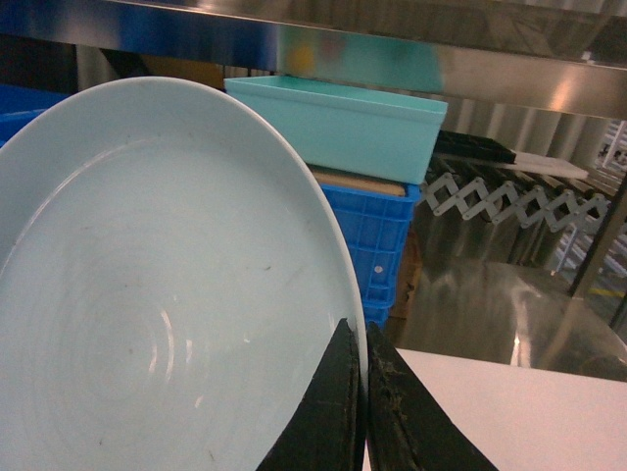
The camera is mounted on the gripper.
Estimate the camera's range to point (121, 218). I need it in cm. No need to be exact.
14 centimeters
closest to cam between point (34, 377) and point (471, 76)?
point (34, 377)
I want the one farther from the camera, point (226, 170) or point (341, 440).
point (226, 170)
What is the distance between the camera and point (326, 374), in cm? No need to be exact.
8 centimeters
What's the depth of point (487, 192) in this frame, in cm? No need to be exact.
142 centimeters
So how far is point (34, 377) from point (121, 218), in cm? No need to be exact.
6 centimeters
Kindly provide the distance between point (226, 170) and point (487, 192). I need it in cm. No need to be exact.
145 centimeters
